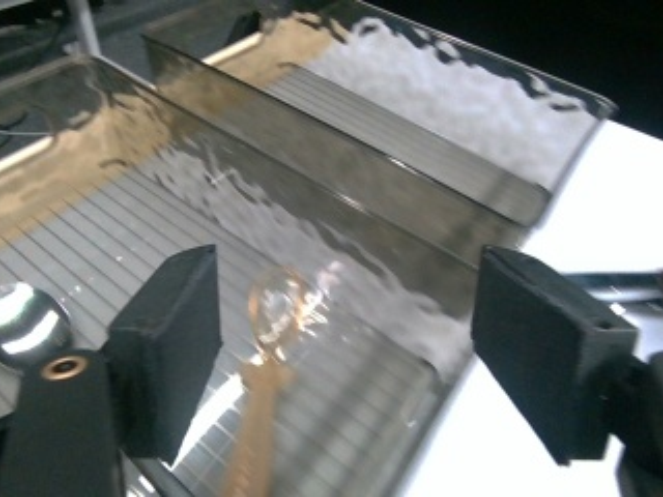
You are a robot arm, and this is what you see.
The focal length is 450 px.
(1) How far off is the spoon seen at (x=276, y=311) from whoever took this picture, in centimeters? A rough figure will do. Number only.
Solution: 24
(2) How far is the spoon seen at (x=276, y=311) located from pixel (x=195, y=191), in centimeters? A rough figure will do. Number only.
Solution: 9
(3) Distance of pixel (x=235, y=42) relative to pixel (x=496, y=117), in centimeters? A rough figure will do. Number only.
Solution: 20
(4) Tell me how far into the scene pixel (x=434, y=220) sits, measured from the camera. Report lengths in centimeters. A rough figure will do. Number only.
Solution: 22
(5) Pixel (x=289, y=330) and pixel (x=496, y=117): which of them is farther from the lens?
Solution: pixel (x=496, y=117)
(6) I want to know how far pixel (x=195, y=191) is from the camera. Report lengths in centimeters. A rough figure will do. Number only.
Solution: 27
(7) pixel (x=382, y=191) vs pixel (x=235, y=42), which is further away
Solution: pixel (x=235, y=42)
